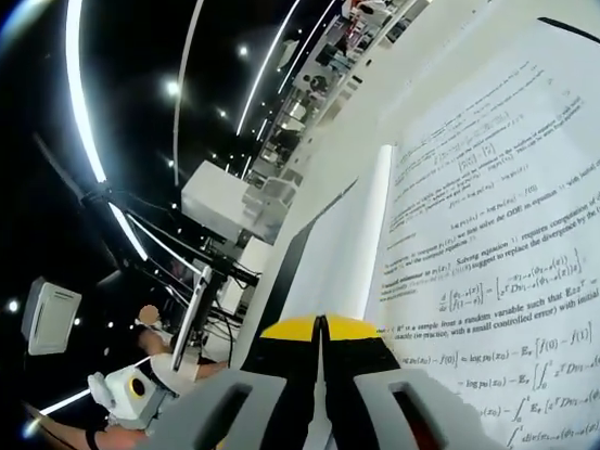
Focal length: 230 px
Find the real distance, not the image one, between pixel (343, 337) and pixel (456, 294). Measure in centimetres. Just the number. Answer: 6.0
How far do you reckon pixel (269, 42) is from pixel (420, 292) in centimetres? Just the number. Answer: 508.8
What's the z-distance of pixel (251, 401) from the camera in centimetres? Just the number. Answer: 5.0
From where this photo was taken, how far away is pixel (250, 197) in centimetres? Just the number. Answer: 389.0
Need depth of pixel (269, 42) from the camera. Measure in centimetres. Just the number. Answer: 352.4
How far into the scene is pixel (420, 292), counting from the camera in centimetres? Just the number. Answer: 11.3
In this picture, how far from the camera is pixel (456, 294) in centimetres? Just the number. Answer: 9.0
